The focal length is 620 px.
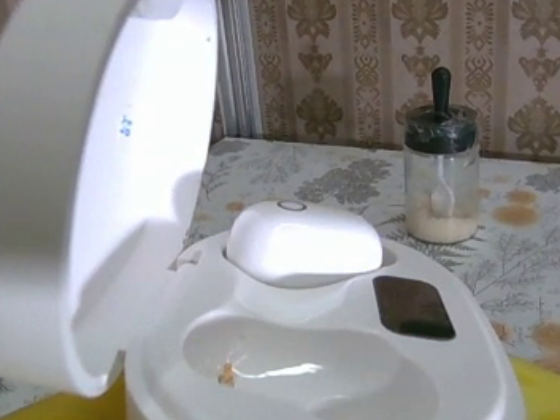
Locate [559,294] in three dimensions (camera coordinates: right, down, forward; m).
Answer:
(0.209, 0.063, 0.457)

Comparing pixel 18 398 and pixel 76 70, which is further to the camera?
pixel 18 398

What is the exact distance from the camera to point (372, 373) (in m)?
0.061

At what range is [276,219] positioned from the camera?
8.1 cm

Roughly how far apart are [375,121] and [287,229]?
742 millimetres

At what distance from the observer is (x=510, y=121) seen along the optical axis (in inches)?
28.39

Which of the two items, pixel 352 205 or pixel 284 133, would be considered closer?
pixel 352 205

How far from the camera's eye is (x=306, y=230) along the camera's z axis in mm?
80

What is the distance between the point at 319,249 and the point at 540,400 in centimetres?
3.0

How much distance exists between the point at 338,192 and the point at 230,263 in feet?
1.906

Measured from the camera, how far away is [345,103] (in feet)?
2.656

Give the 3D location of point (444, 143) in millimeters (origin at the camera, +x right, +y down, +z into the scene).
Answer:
(135, -55, 497)

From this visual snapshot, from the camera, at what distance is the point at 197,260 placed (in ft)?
0.262

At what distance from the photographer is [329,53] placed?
2.586 ft

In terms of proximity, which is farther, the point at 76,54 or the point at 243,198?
the point at 243,198

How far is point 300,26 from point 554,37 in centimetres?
31.2

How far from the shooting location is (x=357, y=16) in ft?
2.453
